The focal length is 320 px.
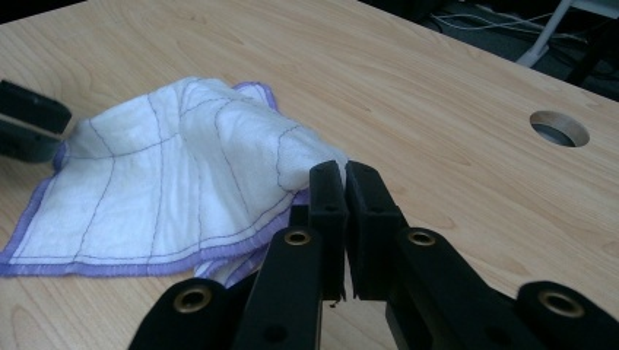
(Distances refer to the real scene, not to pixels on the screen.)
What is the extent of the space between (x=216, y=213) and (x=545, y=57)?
1.888m

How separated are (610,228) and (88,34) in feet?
1.772

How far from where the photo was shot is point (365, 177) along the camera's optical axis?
0.097m

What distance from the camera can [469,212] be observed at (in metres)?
0.229

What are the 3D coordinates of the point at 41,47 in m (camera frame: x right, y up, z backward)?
(-0.299, 0.143, -0.353)

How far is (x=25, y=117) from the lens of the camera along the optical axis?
214 mm

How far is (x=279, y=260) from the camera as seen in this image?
0.213ft

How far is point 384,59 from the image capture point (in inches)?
14.09

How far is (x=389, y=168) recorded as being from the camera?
253 mm

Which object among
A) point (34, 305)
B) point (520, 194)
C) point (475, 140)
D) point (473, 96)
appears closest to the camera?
point (34, 305)

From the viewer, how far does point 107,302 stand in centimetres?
18.1

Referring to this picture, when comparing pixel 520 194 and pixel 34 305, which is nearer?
pixel 34 305

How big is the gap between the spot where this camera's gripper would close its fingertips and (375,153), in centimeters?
15.9

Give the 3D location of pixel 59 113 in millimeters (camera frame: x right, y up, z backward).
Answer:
(-175, 43, -220)

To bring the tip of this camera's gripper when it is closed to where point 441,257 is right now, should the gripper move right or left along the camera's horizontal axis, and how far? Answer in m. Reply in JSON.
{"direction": "right", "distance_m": 0.019}

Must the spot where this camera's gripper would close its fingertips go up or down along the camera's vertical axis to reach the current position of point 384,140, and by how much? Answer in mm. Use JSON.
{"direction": "up", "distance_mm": 36}

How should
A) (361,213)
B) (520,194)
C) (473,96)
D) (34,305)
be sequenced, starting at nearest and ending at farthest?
1. (361,213)
2. (34,305)
3. (520,194)
4. (473,96)

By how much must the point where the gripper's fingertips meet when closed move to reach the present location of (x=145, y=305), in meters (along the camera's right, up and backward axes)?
(-0.103, -0.069, -0.069)

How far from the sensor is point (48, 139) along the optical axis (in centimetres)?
20.2

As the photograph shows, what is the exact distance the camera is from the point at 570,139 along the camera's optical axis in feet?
1.002

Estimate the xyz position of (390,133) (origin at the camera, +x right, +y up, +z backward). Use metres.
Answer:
(0.072, 0.036, -0.280)

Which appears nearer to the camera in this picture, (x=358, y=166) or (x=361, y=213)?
(x=361, y=213)

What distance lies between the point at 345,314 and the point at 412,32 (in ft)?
1.173

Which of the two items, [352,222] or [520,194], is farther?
[520,194]

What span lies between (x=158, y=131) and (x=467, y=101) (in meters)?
0.285

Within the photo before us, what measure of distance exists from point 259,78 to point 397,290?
0.955ft

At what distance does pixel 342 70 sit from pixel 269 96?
92 mm
